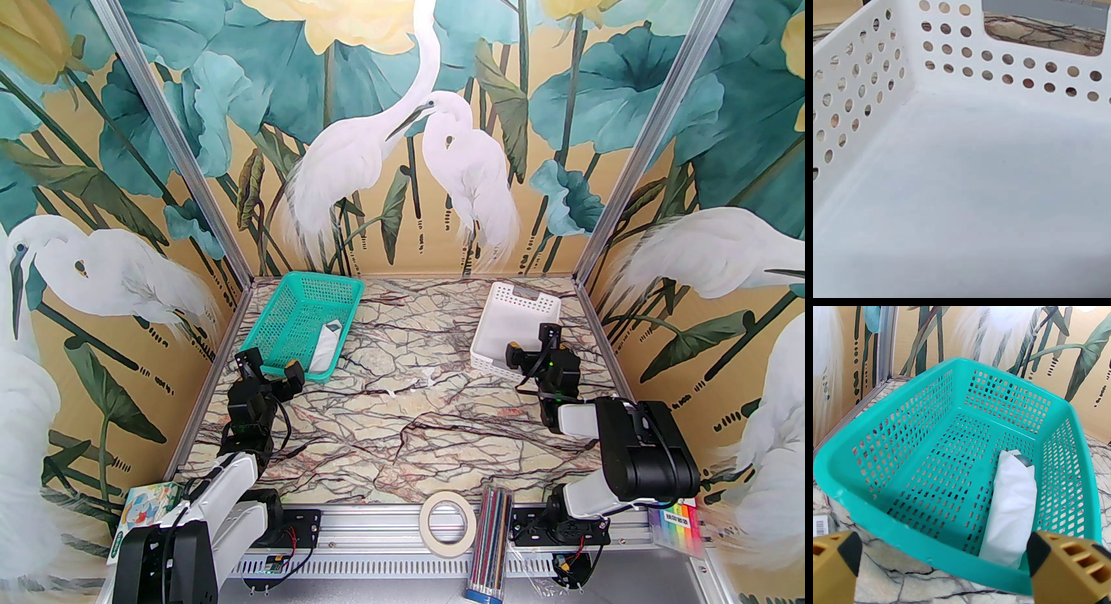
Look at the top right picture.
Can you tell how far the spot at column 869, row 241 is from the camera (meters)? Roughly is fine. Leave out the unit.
0.22

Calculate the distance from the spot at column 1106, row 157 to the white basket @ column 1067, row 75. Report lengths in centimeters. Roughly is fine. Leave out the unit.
5

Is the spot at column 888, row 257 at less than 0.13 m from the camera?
no

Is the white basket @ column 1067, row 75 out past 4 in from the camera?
yes

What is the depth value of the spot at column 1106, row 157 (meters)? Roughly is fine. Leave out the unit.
0.25

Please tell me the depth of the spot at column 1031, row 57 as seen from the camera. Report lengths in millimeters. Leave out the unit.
256

